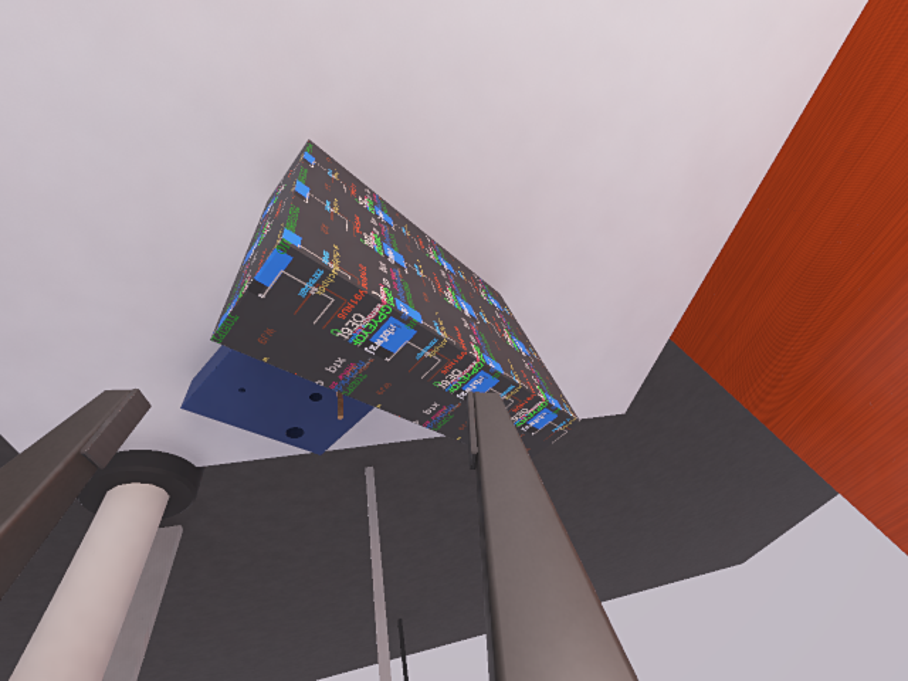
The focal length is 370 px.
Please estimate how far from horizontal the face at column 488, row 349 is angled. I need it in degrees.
90

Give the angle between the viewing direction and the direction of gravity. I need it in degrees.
41

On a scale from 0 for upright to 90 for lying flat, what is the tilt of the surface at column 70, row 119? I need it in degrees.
90

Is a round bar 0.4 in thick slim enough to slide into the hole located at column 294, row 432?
Yes

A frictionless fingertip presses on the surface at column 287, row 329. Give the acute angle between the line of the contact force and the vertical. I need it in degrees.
0

